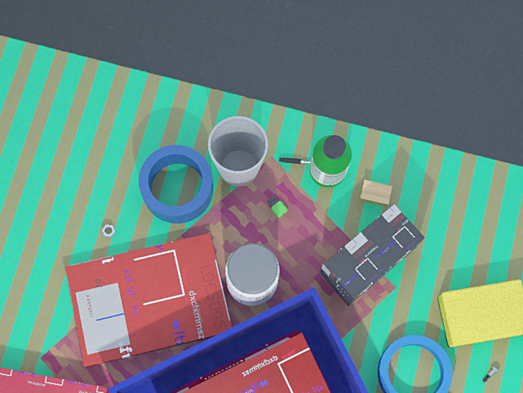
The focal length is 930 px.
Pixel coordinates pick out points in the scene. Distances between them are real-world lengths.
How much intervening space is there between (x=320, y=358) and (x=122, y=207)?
1.164ft

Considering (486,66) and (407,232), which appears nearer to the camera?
(407,232)

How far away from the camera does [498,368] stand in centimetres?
129.3

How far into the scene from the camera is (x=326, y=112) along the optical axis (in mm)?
2261

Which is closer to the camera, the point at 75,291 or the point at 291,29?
the point at 75,291

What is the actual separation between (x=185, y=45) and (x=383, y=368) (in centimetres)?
124.9

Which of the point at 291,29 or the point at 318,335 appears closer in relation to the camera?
the point at 318,335

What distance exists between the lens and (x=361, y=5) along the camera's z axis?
233.3cm

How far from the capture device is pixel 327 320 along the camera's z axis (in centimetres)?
123.0

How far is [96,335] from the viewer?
1.282 metres

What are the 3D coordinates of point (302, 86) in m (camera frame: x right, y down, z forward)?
(0.101, -0.269, 2.277)

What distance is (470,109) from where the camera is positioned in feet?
7.440

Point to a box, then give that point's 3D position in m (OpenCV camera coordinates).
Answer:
(371,255), at (0.148, 0.079, 1.255)

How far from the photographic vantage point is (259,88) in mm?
2274

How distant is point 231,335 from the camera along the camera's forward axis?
123.5 centimetres

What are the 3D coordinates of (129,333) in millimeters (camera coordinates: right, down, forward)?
(-182, 188, 1283)

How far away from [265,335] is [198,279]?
12.0 centimetres

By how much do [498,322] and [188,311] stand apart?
0.426 metres
